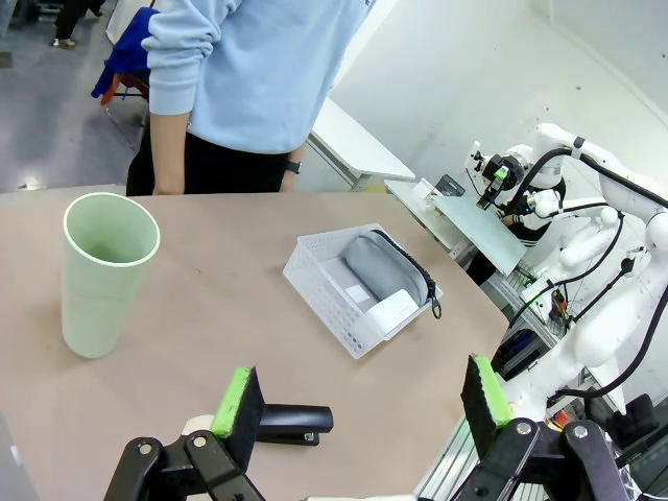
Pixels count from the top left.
From the viewpoint of this photo, the stapler @ x=291, y=424 is 377 mm away.
Pixel x=530, y=371 appears at a camera distance of 904 mm.
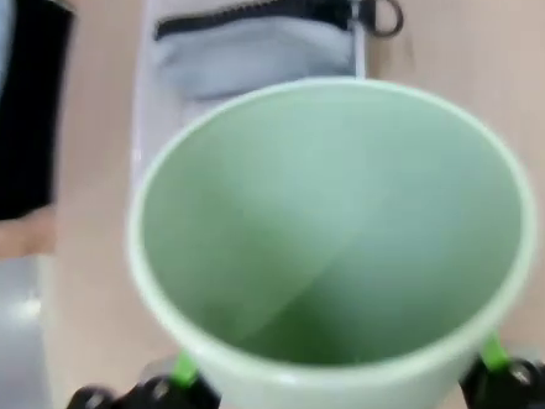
From the viewpoint of this photo, pixel x=457, y=46 is 376 mm away.
The cup @ x=335, y=244 appears at a camera distance of 145 mm.
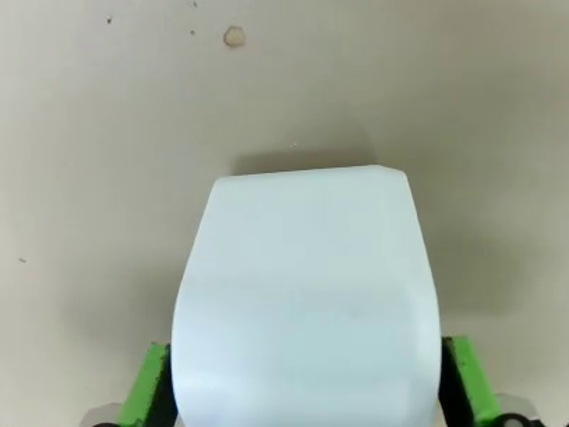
From the viewpoint of this photo, the table @ x=46, y=64 is 119 mm away.
The white box @ x=306, y=300 appears at a camera distance of 85 mm.
